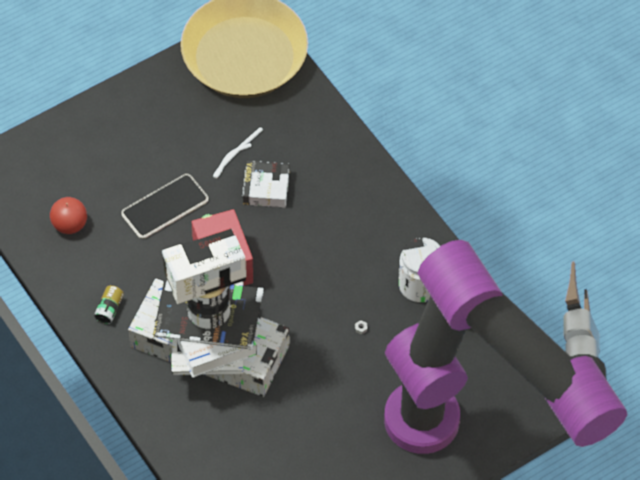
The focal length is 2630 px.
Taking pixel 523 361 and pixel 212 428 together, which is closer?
pixel 523 361

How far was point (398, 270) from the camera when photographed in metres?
4.751

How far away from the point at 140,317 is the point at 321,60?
1605mm

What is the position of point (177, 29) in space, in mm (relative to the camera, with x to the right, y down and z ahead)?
(-333, -492, 6141)

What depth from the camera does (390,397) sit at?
14.999ft

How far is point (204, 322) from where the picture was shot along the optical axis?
4.521 meters

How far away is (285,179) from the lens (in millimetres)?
4821

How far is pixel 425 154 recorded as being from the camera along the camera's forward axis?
5.954 meters

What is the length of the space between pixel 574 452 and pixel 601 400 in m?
1.385

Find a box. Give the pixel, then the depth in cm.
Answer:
(204,265), 439.4 cm

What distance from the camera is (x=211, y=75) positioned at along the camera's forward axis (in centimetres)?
497.8

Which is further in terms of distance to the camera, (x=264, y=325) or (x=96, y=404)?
(x=96, y=404)

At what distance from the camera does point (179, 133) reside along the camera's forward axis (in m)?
4.911

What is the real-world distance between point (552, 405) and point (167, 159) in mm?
1016

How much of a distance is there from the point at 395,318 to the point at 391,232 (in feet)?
0.599

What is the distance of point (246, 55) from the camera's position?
5.004 meters

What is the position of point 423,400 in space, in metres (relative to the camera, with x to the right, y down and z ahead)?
(0.173, 0.268, 4.389)
